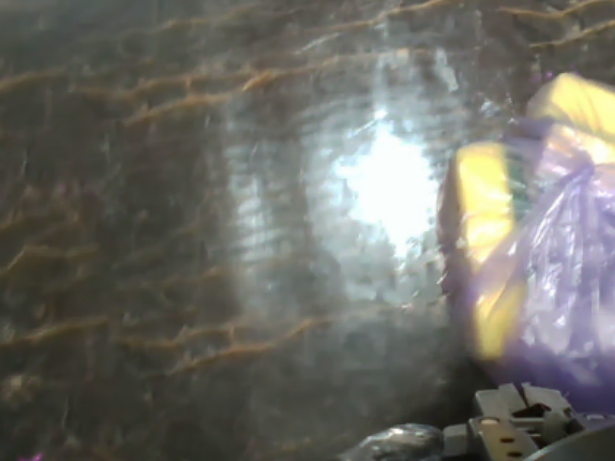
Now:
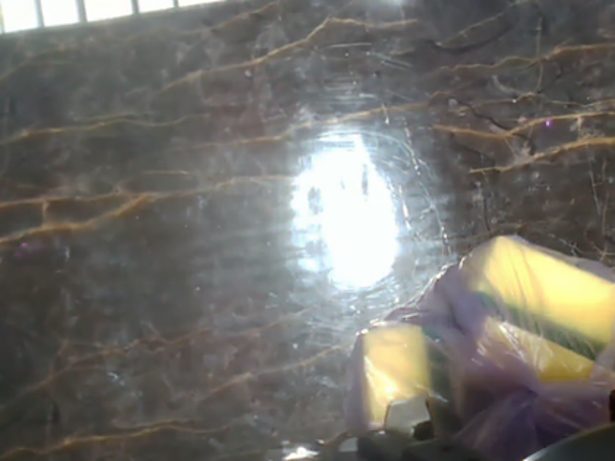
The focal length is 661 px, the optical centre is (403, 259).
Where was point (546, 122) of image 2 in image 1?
[593, 3]
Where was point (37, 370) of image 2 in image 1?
[187, 214]
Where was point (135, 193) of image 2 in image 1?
[259, 71]
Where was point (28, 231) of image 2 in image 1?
[175, 103]
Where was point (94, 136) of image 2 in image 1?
[224, 26]
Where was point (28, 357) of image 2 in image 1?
[180, 204]
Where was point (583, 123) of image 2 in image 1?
out of view
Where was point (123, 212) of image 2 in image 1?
[250, 87]
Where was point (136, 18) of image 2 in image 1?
out of view
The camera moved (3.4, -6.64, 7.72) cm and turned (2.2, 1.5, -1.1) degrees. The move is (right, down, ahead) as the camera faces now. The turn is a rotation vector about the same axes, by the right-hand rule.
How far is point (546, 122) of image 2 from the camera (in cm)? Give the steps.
Match in image 1: (593, 3)
Lens distortion: small
With the camera's turn undone = (593, 3) rotated by (-2.2, -1.5, 1.1) degrees = (576, 37)
Disparity in y = 37 − 122 = -85 px
Pixels from centre = 37 − 259 = -222 px
Depth = (focal length × move down − pixels from centre × move ahead) / disparity = (661 × (-6.64) − (-222) × 7.72) / (-85) = (-4389.04 − (-1713.84)) / (-85) = -2675.2 / (-85) = 31.5 cm
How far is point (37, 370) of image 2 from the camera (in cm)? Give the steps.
Match in image 1: (187, 214)
Lens distortion: small
With the camera's turn undone = (187, 214) rotated by (-2.2, -1.5, 1.1) degrees = (169, 235)
Disparity in y = 235 − 370 = -135 px
Pixels from centre = 235 − 259 = -24 px
Depth = (focal length × move down − pixels from centre × move ahead) / disparity = (661 × (-6.64) − (-24) × 7.72) / (-135) = (-4389.04 − (-185.28)) / (-135) = -4203.76 / (-135) = 31.1 cm
